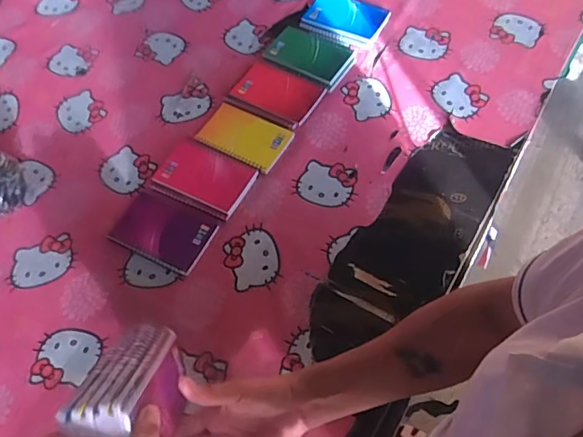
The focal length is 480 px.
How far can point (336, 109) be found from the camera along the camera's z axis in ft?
2.472

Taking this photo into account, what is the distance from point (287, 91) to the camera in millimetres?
768

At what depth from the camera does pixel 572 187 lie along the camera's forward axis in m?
1.749

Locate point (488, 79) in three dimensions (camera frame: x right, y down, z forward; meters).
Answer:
(0.316, -0.223, 0.773)

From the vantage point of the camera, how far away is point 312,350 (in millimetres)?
581

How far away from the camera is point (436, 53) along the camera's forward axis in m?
0.810

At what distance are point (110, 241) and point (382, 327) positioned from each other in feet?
1.263

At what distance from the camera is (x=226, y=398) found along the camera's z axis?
44.8 centimetres

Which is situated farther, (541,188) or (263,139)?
(541,188)

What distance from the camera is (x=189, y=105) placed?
31.20 inches

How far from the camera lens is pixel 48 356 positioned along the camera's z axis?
61.0 centimetres

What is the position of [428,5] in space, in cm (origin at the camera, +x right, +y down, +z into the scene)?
(24.4, -37.8, 86.1)

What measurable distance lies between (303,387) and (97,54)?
0.702m

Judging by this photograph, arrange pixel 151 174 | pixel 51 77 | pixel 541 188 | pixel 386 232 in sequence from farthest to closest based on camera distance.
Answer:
pixel 541 188, pixel 51 77, pixel 151 174, pixel 386 232

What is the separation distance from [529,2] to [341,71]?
380 millimetres

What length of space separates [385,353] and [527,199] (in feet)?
4.975

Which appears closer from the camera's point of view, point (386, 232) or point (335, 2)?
point (386, 232)

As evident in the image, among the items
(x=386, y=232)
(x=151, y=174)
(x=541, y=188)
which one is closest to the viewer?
(x=386, y=232)

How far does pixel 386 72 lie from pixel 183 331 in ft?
1.688

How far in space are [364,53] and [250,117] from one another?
23.1 cm

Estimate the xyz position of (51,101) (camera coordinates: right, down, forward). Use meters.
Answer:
(-0.399, -0.194, 0.825)

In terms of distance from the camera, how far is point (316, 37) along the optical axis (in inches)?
32.85

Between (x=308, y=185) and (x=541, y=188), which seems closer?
(x=308, y=185)
